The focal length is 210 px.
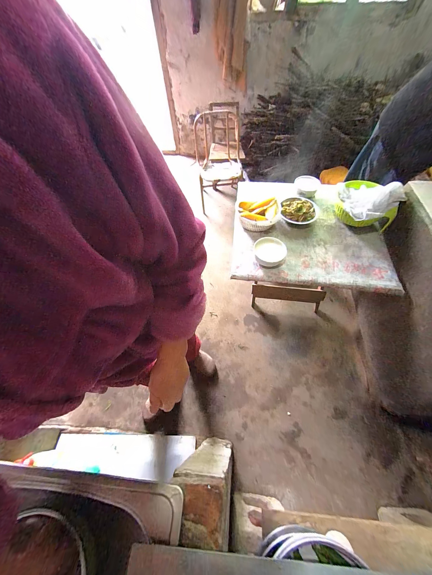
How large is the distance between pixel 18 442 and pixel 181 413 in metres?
0.635

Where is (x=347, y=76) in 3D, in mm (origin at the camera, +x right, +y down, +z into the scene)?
(924, -1478, 1465)

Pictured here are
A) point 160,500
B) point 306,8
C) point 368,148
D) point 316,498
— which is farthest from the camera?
point 306,8

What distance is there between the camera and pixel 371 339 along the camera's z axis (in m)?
1.006

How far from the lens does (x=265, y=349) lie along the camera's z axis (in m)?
1.220

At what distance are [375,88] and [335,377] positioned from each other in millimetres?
2105

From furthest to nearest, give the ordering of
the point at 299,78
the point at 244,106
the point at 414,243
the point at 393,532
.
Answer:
the point at 244,106 → the point at 299,78 → the point at 414,243 → the point at 393,532

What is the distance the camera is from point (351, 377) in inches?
44.63

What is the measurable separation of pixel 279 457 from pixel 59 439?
97.5 centimetres

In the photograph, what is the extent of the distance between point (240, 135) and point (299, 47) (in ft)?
2.103

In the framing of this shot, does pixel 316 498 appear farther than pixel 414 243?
Yes

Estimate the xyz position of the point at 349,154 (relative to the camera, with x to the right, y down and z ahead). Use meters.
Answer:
(1.015, -1.015, 1.589)

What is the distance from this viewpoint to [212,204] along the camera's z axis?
183.6cm

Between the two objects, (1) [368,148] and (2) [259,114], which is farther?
(2) [259,114]

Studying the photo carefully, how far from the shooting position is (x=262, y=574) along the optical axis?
0.343 metres

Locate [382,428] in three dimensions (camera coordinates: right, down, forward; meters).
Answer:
(0.812, 0.689, 1.017)

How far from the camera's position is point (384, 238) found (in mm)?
922

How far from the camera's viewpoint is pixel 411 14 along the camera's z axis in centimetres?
136.0

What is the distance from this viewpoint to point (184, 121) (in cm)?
201.1

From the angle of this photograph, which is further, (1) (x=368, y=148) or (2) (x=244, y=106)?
(2) (x=244, y=106)

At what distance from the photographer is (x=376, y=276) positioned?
0.839 meters

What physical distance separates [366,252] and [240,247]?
0.556m
